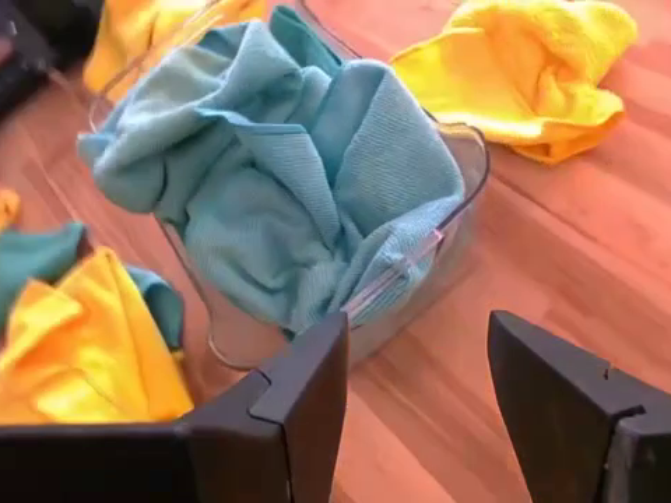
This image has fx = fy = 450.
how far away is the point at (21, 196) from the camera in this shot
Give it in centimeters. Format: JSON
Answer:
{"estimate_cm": 50.4}
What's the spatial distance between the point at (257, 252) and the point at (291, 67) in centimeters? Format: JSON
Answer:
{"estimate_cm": 11.2}
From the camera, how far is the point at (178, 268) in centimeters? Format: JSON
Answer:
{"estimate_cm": 39.0}
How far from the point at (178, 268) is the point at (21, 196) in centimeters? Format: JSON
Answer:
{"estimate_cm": 23.8}
